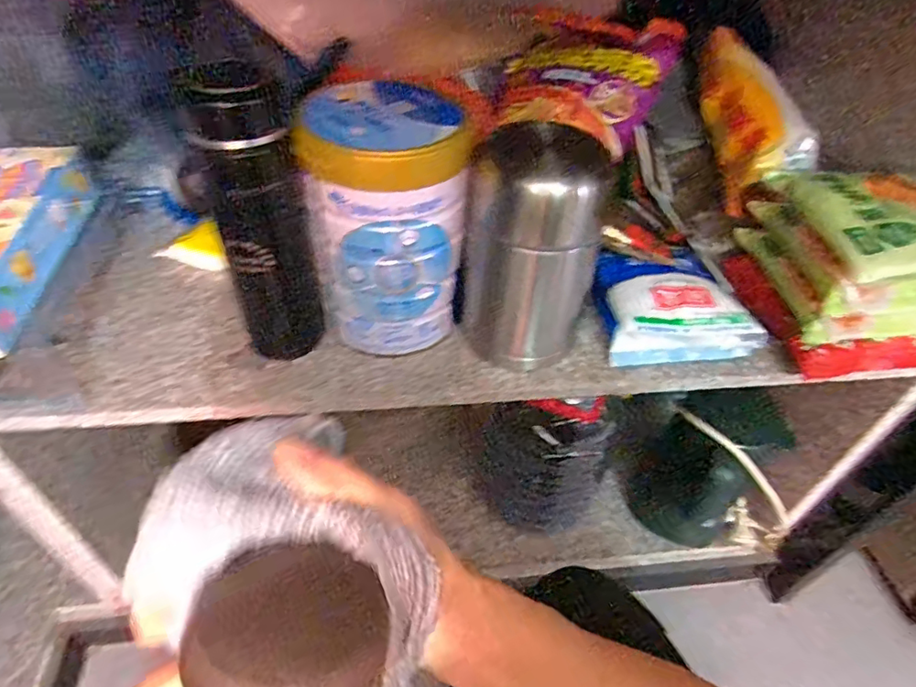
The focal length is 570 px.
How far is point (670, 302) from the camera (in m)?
0.48
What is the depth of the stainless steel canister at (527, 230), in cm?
44.9
